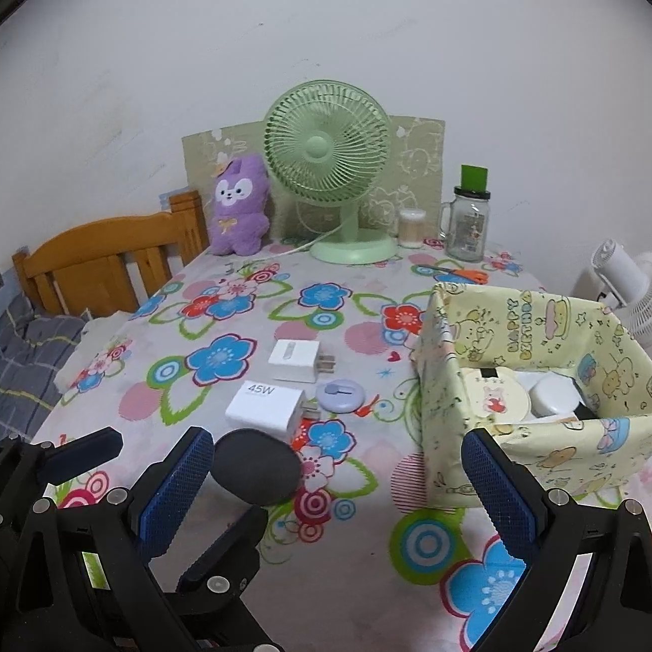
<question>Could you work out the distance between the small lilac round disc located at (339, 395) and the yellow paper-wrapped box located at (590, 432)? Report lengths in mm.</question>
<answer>about 205 millimetres</answer>
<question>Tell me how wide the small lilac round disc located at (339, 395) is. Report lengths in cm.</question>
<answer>about 4.4 centimetres</answer>
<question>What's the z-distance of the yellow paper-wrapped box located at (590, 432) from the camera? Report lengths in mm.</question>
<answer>about 119 millimetres</answer>
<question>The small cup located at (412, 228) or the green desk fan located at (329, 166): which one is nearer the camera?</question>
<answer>the green desk fan</answer>
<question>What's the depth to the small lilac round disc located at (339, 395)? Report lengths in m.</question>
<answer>about 0.275 metres</answer>
